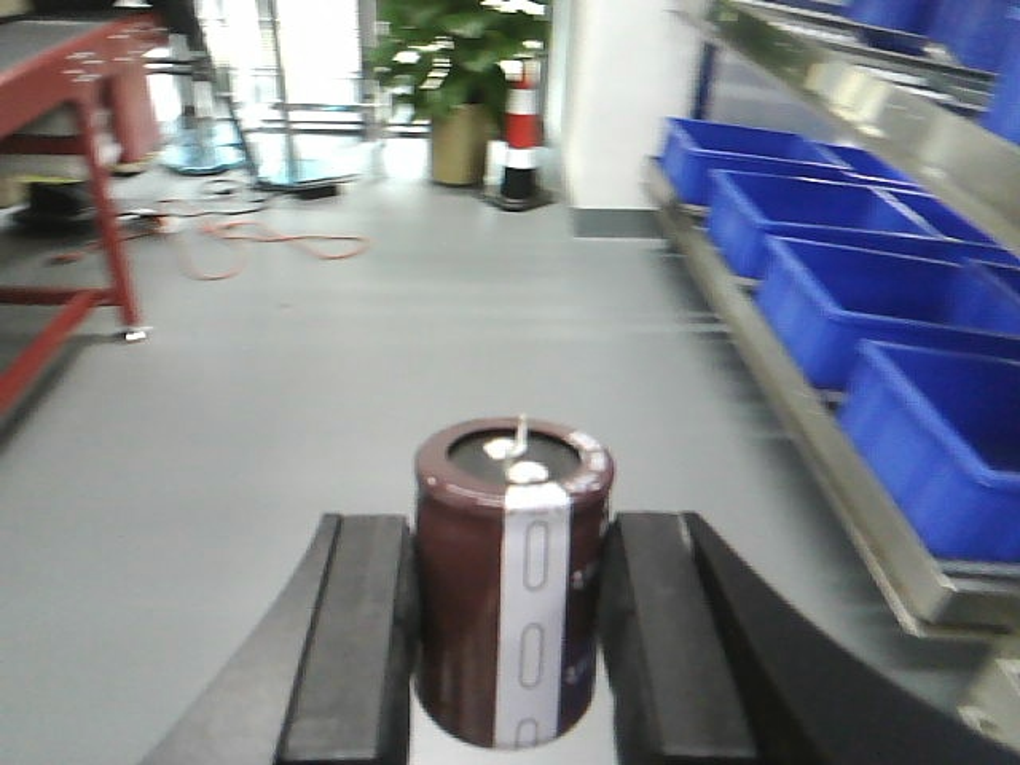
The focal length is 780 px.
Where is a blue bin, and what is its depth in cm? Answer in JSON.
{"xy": [929, 418], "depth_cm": 115.6}
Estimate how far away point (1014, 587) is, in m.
1.133
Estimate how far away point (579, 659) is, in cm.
12.0
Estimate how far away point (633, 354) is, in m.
2.165
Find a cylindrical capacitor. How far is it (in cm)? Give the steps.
Position in the image: (512, 493)
Edges: (419, 583), (596, 583)
Size in the image = 596 − 419 = 177 px
Actual size ≈ 2.6 cm
Depth = focal length × actual size / size in the image = 780 × 2.6 / 177 = 11.5 cm
